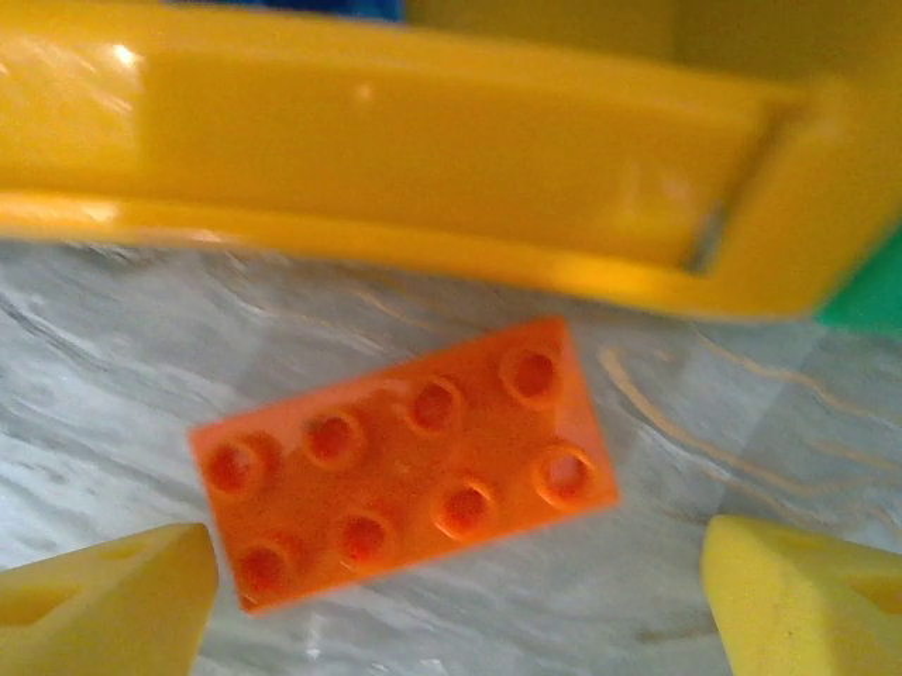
> Give me a length estimate for the orange lego.
A. 11.5 centimeters B. 6.5 centimeters
B
> Please work out how wide the orange lego is.
A. 0.8 centimeters B. 0.4 centimeters C. 1.6 centimeters D. 3.2 centimeters
D
> distance from camera to the orange lego?
A. 9.1 centimeters B. 12.9 centimeters
A
